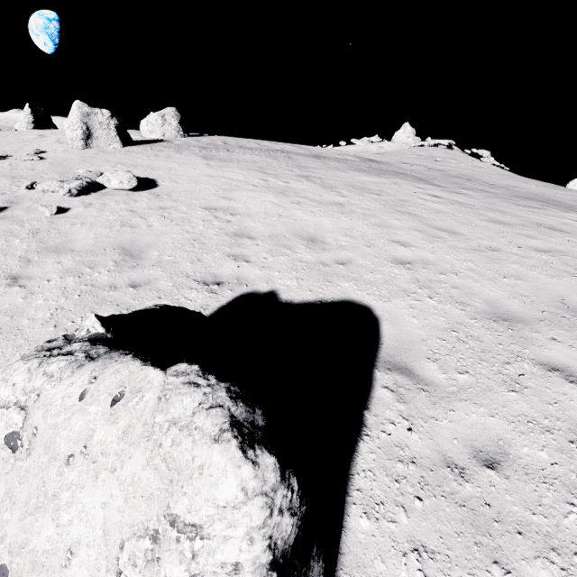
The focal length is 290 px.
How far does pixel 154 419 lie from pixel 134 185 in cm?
1043

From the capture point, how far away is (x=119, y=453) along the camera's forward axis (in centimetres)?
136

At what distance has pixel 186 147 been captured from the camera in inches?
713

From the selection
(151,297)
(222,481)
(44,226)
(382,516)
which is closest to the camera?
(222,481)

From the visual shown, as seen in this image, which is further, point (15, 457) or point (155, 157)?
point (155, 157)

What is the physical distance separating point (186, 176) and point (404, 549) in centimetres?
1295

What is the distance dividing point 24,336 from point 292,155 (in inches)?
671

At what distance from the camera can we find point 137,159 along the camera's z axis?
1456 centimetres

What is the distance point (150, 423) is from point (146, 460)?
0.15 metres

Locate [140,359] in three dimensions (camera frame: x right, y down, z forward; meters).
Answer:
(-0.91, 0.44, 1.78)

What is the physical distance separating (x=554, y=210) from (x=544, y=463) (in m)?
13.1

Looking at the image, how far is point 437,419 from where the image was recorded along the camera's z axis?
338 cm

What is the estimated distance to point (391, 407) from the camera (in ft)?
11.5

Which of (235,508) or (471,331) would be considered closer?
(235,508)

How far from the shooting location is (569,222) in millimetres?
10406

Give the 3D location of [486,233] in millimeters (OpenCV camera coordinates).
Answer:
(5702, -1572, 8312)

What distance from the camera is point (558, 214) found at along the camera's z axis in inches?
448

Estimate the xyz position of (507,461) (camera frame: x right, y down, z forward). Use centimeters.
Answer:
(229, 180, 302)

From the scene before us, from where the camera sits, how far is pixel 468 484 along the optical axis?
2.83 meters

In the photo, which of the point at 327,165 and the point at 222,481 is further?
the point at 327,165

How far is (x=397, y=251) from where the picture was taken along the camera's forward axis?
6.94 meters

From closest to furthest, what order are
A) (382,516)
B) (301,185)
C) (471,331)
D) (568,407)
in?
(382,516) < (568,407) < (471,331) < (301,185)

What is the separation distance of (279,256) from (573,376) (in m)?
5.23
